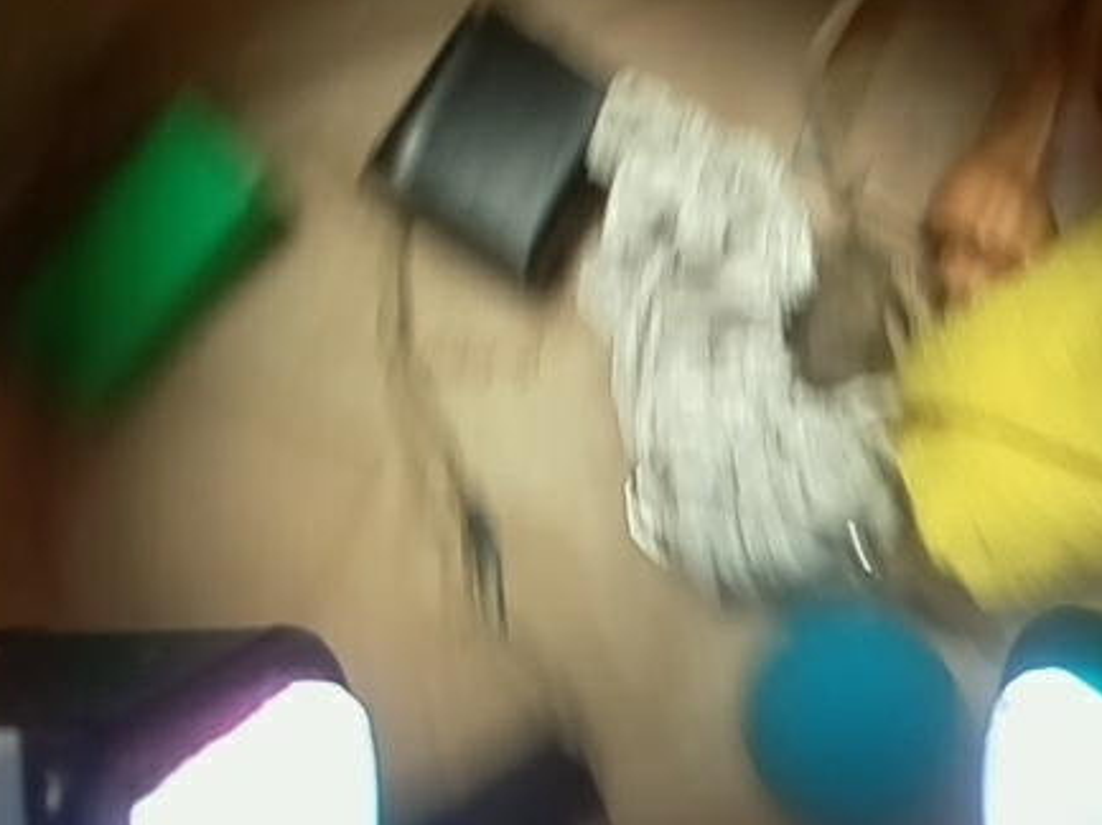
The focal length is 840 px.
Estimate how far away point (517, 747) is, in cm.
17.8
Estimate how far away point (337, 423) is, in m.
0.191
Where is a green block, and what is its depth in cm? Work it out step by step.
Position in the image: (141, 250)
Edge pixels: (87, 209), (205, 314)
Span in the image = √((205 - 87)² + (314 - 209)²) = 158 px
True span ≈ 3.6 cm
Distance from the camera = focal length · true span / span in the image = 840 · 3.6 / 158 = 19.1 cm
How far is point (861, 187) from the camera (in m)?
0.193
